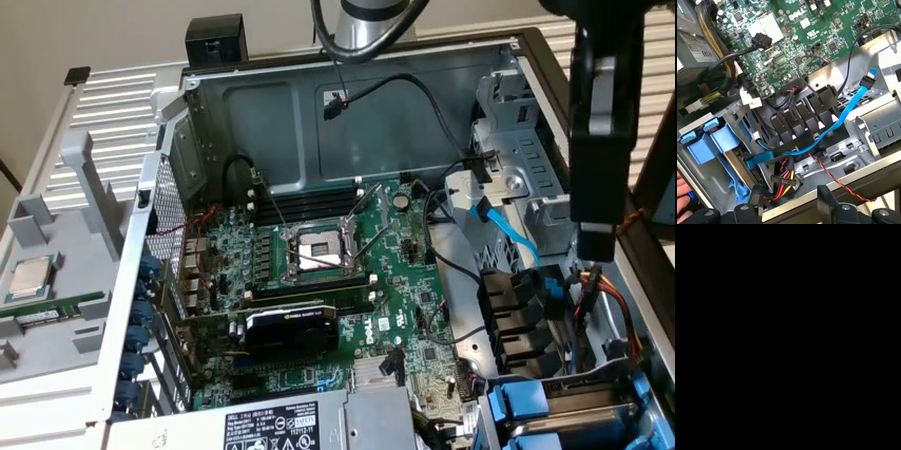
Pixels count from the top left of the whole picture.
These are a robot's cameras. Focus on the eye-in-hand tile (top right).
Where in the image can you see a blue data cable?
[851, 106]

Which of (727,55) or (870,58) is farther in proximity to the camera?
(870,58)

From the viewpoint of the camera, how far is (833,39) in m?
0.33

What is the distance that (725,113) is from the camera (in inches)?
8.66

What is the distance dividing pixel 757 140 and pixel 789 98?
0.10 metres

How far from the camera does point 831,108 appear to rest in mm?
277

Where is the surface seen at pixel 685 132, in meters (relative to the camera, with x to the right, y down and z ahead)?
(-0.115, 0.022, 0.212)

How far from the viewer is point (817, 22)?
1.049ft

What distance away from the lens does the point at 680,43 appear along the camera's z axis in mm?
204

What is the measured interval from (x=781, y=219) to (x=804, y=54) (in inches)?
9.71

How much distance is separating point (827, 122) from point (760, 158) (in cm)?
12.7

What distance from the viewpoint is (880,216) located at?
0.09 metres

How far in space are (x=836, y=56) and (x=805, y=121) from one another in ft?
0.43

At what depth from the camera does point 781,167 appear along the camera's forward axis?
0.28 meters

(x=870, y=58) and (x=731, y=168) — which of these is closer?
(x=731, y=168)

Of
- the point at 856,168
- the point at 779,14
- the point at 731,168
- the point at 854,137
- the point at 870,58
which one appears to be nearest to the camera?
the point at 856,168

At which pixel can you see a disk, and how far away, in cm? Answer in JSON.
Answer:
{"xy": [737, 166], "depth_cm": 23.0}

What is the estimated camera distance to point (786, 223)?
8.95 inches

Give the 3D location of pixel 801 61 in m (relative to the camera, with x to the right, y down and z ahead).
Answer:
(0.020, -0.084, 0.333)
